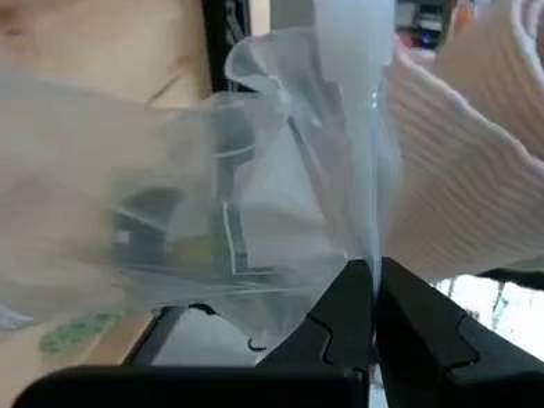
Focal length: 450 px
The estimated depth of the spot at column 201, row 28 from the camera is 464 millimeters.
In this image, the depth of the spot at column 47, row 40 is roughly 299 millimeters.
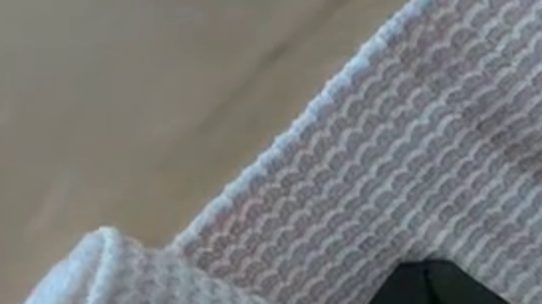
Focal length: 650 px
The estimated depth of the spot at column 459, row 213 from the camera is 89 millimeters.
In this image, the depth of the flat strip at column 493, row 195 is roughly 89 millimeters.
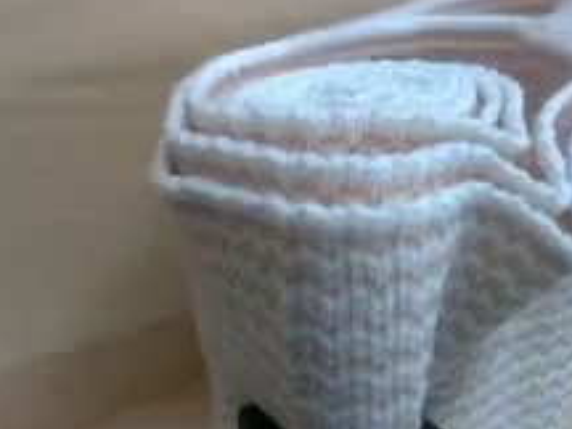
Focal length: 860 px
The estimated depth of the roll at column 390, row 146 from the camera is 92 millimeters.
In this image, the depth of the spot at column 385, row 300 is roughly 84 millimeters.
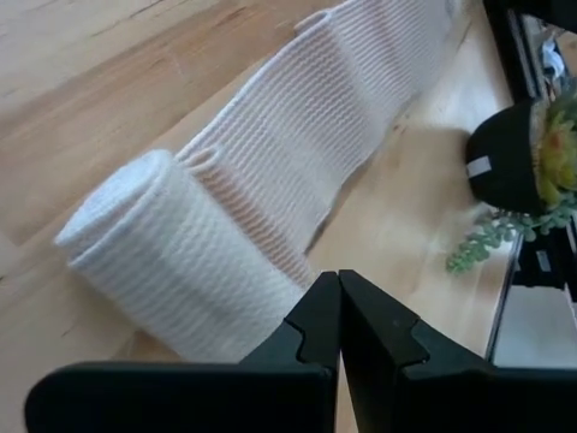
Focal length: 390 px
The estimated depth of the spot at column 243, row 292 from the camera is 134 millimeters.
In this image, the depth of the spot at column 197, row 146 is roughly 154 millimeters.
